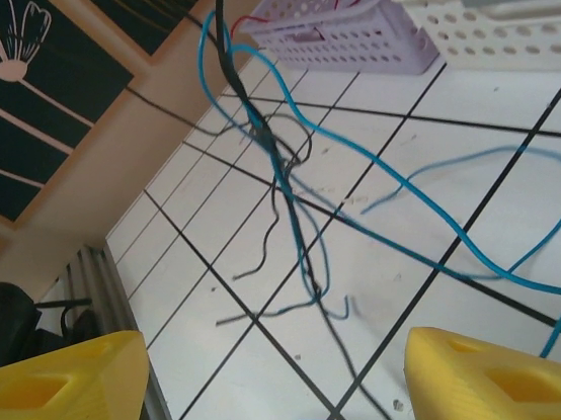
When the white basket at (536, 33) is moved over to the lilac basket at (367, 36), does it end up farther from the camera or closer to it?
Farther
Consider the lilac basket at (367, 36). Is the white basket at (536, 33) to its right or its left in the image?
Right
